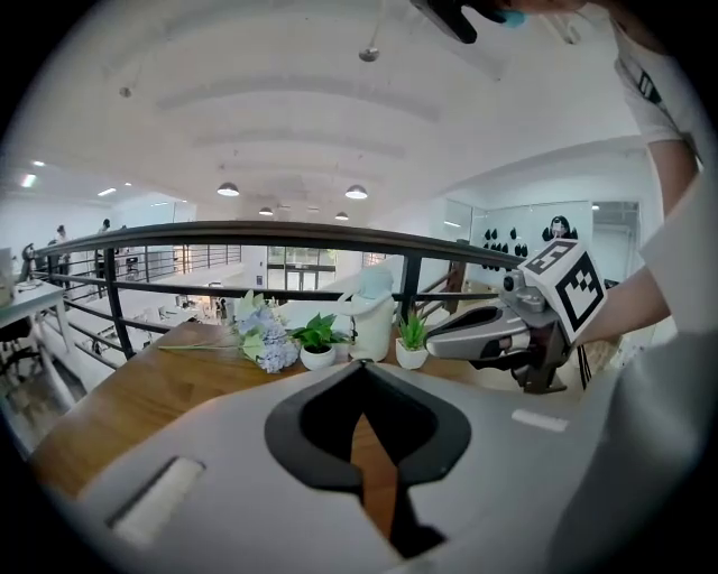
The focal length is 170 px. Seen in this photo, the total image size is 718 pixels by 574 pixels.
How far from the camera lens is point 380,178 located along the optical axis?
4.01 metres

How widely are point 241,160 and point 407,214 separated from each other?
432.8cm

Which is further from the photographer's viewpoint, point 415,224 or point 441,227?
point 415,224

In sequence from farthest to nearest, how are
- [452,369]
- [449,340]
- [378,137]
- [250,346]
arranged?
1. [378,137]
2. [452,369]
3. [250,346]
4. [449,340]

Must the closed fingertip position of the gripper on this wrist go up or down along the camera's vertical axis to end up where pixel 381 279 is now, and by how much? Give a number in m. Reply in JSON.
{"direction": "up", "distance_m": 0.062}

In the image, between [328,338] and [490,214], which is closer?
[328,338]

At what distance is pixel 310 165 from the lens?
3.62m

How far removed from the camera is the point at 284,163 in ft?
11.39

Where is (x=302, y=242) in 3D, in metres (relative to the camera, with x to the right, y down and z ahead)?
(-0.179, -0.129, 0.493)

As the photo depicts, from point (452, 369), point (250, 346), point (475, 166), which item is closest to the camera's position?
point (250, 346)

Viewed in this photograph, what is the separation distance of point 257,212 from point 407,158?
14.698 ft

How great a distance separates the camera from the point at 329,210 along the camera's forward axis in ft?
16.58

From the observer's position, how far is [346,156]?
3.34 metres

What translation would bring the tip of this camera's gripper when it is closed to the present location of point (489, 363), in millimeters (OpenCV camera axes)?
(138, 37, 45)

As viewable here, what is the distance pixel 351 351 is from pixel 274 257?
5749 millimetres

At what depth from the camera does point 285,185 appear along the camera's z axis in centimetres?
415.9

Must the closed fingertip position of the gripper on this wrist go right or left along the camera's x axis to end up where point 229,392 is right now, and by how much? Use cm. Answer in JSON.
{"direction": "left", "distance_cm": 20.4}

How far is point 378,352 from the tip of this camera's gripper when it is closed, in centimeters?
21.9

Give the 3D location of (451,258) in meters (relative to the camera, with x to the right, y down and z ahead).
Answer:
(0.370, -0.108, 0.643)

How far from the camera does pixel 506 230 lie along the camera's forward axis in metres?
3.02

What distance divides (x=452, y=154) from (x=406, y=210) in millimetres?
1796

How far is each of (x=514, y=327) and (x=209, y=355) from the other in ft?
1.55

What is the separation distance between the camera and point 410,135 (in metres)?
2.59

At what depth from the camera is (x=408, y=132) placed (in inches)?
99.84

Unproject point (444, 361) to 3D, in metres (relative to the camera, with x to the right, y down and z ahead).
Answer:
(0.178, 0.164, 0.321)

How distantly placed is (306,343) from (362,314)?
0.349 ft
